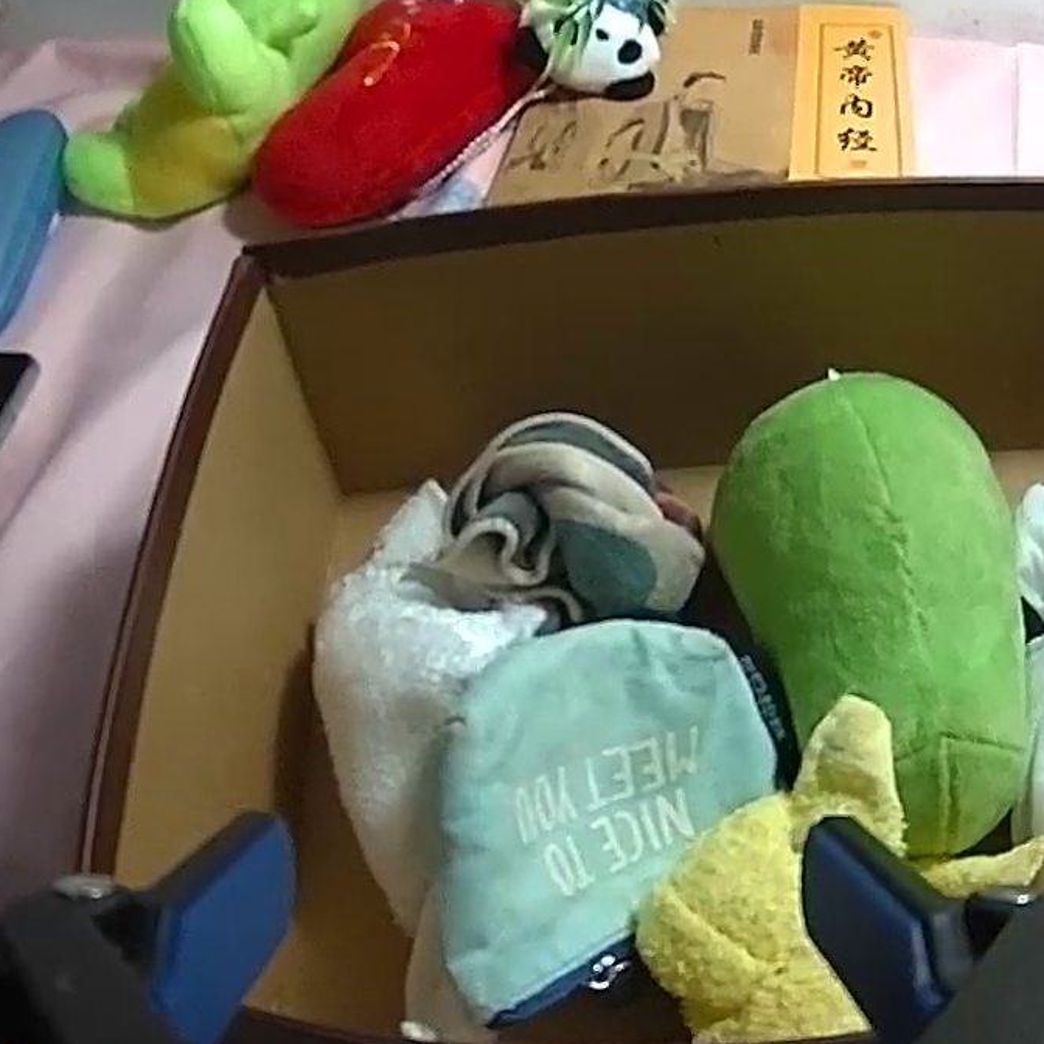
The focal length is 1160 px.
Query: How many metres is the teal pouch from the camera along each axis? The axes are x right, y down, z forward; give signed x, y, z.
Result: (0.008, 0.046, 0.278)
